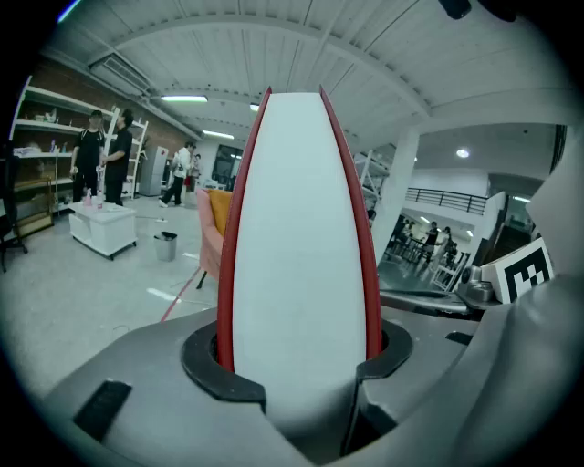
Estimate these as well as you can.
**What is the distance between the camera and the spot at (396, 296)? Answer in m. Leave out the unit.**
0.12

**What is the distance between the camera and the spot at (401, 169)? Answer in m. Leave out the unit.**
1.64

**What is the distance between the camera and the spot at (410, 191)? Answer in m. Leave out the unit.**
3.79

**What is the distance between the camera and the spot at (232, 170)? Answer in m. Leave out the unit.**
4.59

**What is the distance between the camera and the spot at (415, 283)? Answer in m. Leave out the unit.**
2.26

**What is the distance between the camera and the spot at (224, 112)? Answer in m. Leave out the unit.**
2.96

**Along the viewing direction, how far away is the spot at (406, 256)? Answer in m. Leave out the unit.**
3.79

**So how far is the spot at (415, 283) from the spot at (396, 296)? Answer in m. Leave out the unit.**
3.41

